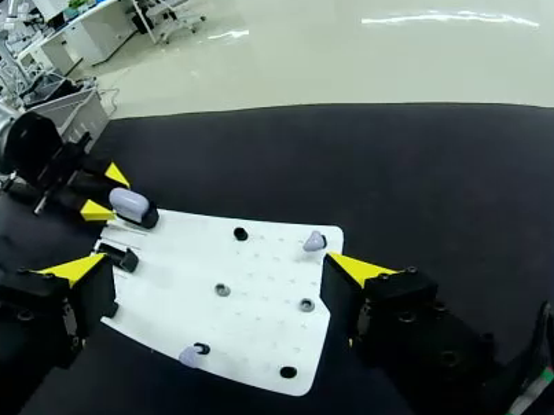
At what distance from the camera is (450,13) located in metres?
1.705

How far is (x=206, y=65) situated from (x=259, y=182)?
2.135 m

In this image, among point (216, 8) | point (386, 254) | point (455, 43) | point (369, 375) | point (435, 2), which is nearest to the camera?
point (369, 375)

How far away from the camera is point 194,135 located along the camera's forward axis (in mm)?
408

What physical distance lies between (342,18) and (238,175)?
7.530ft

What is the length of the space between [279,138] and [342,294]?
0.962ft

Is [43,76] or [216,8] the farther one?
[216,8]

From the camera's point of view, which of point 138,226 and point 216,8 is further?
point 216,8

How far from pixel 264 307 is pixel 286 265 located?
4.3 cm

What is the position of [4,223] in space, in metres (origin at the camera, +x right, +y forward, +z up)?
(-0.566, 0.419, -0.067)

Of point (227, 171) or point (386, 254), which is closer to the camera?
point (386, 254)

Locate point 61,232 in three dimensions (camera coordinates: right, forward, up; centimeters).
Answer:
(-33.1, 36.5, -5.5)

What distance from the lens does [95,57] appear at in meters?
2.870

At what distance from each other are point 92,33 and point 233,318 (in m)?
3.922

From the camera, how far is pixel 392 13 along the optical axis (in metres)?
1.867

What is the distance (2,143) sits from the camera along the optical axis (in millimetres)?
224

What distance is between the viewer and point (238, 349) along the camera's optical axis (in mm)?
235

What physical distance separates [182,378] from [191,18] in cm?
344.9

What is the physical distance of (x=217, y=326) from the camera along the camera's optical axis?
24.9cm

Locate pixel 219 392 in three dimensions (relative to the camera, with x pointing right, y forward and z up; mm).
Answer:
(-42, 218, -168)

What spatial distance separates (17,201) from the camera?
0.448 metres

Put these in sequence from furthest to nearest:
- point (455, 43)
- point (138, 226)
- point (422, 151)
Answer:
point (455, 43) → point (138, 226) → point (422, 151)

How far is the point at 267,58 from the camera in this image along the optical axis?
189.9 cm
